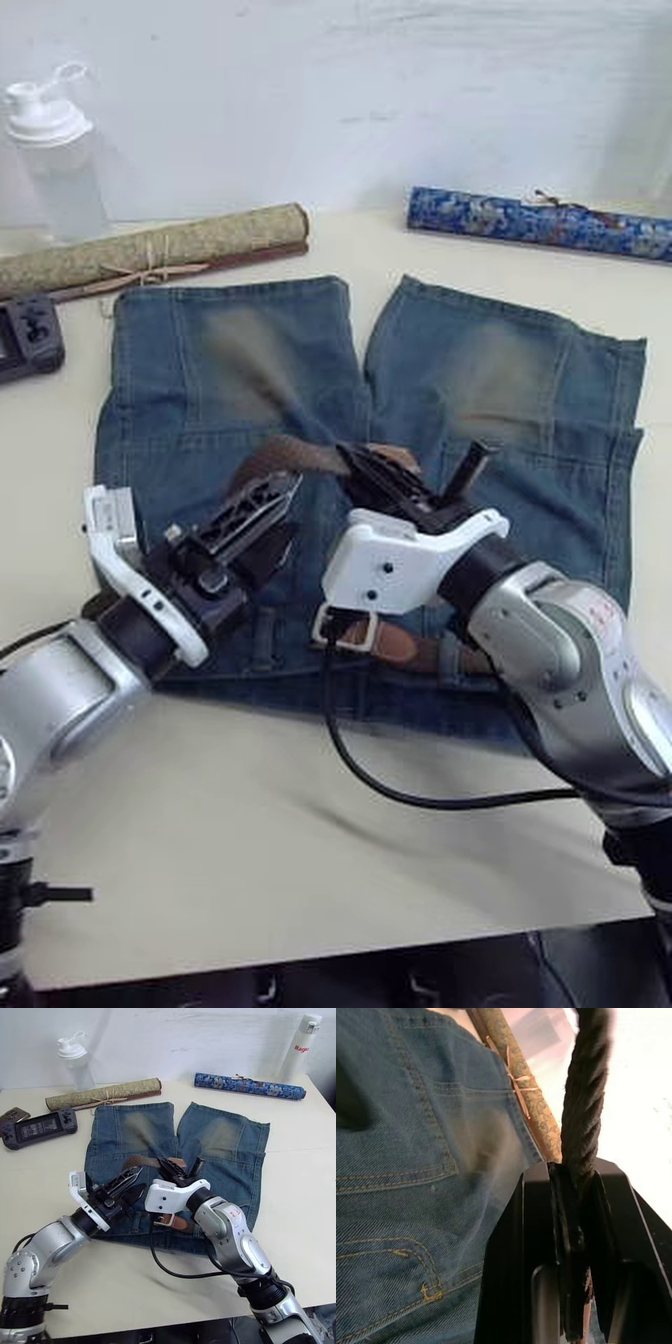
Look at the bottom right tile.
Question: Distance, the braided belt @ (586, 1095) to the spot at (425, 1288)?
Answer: 7.9 inches

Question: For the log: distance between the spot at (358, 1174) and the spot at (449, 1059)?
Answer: 9.0 inches

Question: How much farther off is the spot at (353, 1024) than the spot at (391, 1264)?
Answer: 3.5 inches

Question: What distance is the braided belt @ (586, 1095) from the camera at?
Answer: 2.7 inches

